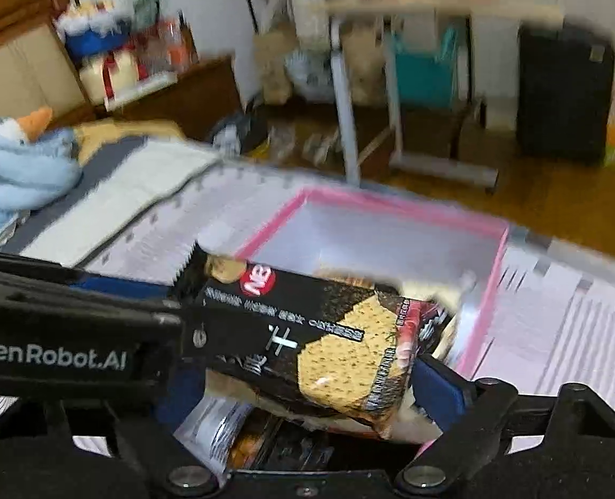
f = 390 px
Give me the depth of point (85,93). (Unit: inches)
approx. 41.5 in
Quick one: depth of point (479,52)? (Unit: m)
approx. 1.318 m
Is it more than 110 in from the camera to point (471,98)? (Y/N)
N
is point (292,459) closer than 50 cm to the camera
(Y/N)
Y
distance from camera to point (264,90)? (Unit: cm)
approx. 174.2 cm
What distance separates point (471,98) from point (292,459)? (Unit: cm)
approx. 148.2 cm
